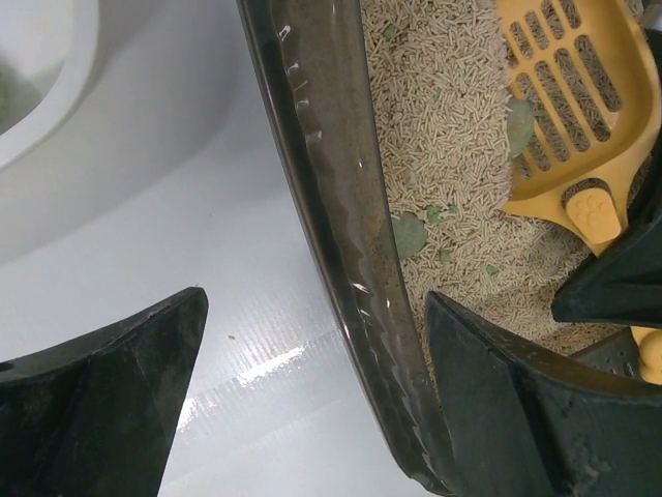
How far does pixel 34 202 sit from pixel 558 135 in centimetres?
29.3

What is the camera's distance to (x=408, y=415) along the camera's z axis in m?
0.204

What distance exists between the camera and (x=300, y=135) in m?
0.171

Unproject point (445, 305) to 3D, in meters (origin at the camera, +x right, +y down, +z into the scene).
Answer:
(0.037, 0.018, 0.130)

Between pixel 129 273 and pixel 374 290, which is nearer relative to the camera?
pixel 374 290

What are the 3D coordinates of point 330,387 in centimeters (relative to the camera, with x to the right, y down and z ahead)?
(0.1, 9.3, 27.5)

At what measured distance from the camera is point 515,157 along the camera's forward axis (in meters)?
0.242

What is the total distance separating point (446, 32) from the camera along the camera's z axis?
0.707ft

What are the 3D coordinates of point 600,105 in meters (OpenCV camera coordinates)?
(0.147, -0.079, 0.217)

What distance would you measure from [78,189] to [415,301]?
21.0cm

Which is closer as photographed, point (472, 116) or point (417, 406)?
point (417, 406)

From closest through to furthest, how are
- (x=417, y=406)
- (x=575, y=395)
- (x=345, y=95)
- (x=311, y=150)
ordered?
(x=575, y=395) → (x=345, y=95) → (x=311, y=150) → (x=417, y=406)

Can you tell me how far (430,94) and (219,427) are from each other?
24.2cm

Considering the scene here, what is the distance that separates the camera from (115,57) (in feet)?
0.691

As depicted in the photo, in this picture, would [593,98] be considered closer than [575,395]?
No

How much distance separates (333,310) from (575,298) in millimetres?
144

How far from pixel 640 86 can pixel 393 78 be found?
12.3 cm

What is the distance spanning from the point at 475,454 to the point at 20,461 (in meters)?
0.096

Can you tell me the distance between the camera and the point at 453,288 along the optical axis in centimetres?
26.7

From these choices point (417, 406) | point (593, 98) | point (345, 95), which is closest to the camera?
point (345, 95)

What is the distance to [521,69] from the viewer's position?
0.743 feet

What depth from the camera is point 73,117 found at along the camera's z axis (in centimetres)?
21.2

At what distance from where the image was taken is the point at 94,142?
216 millimetres
